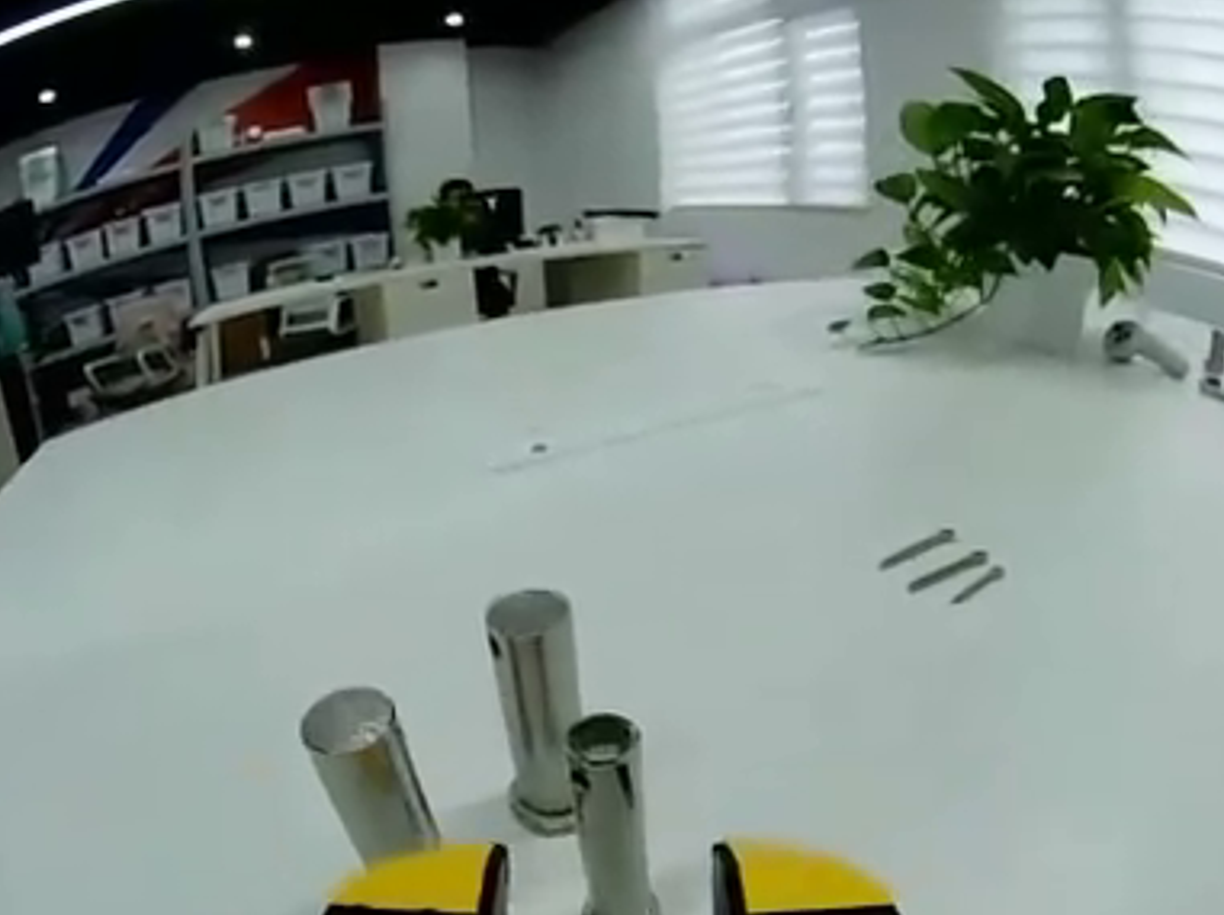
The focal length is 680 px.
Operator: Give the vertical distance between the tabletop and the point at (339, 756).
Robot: approx. 62 millimetres
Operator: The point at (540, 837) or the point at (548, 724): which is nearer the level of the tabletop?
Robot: the point at (540, 837)
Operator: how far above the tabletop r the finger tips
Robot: approx. 40 millimetres
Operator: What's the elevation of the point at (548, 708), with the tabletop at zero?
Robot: approx. 41 millimetres
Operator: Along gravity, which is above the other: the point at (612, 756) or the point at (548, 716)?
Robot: the point at (612, 756)
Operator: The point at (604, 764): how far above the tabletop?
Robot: approx. 60 millimetres
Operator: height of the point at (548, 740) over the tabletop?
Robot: approx. 31 millimetres
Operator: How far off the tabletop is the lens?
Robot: approx. 146 millimetres
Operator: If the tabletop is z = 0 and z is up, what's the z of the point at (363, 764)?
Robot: approx. 58 millimetres
